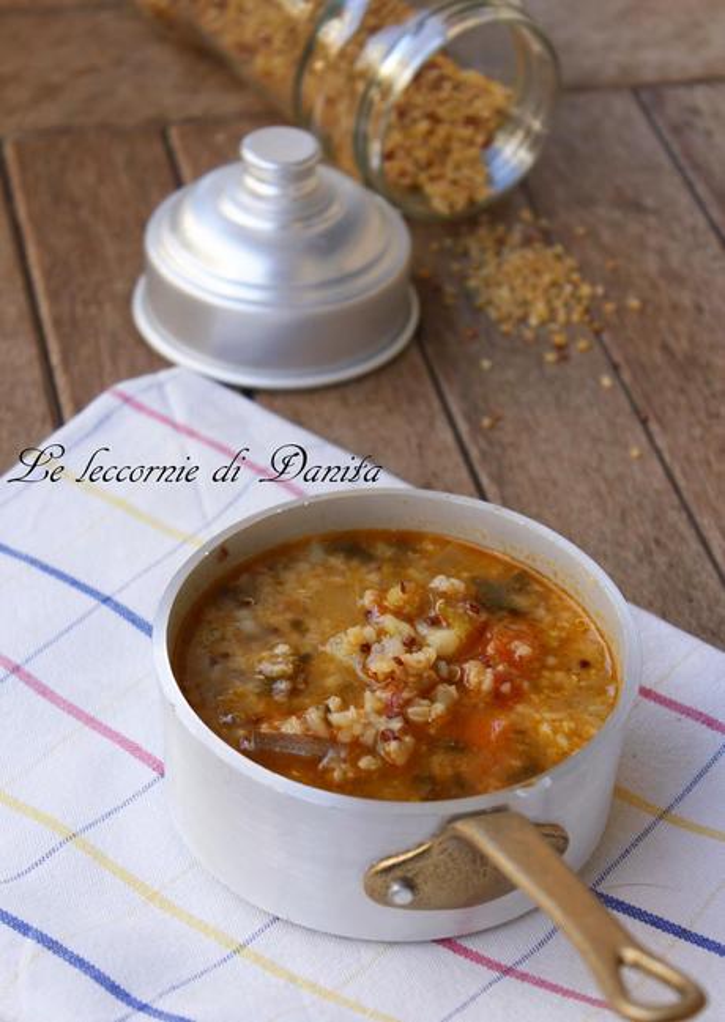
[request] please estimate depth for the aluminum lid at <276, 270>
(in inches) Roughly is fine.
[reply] I'd estimate 31in.
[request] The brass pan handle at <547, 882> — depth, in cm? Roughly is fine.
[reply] Close to 55cm.
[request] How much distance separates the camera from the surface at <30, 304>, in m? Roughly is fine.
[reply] That's 0.84m.
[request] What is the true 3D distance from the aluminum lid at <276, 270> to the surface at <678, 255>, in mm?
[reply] roughly 169mm
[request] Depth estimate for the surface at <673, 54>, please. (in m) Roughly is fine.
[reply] The camera is 1.02m from the surface at <673, 54>.
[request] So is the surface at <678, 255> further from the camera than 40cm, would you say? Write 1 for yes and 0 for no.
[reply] 1
